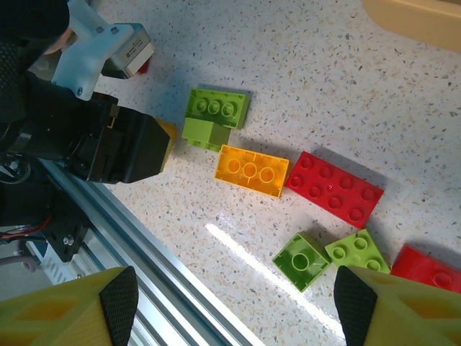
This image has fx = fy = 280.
Prompt: Which border of the frame, right or left, lies furthest from the red brick @ (335, 189)?
(A) left (B) right
Response: A

Prompt: After turning the printed photo 180 degrees, which side of the red brick @ (335, 189) is the green brick @ (216, 108) on, right or left?
(A) right (B) left
Response: A

